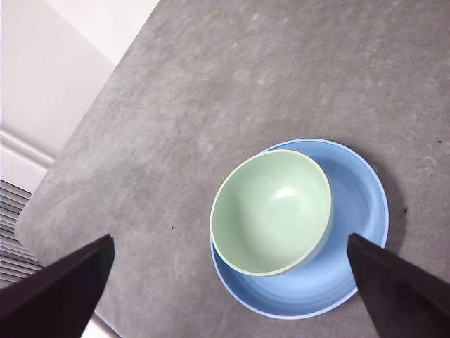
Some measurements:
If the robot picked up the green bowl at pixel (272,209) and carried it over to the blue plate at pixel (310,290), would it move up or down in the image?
Down
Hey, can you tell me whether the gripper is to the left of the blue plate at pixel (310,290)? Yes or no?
Yes
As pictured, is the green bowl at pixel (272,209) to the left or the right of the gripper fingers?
Right
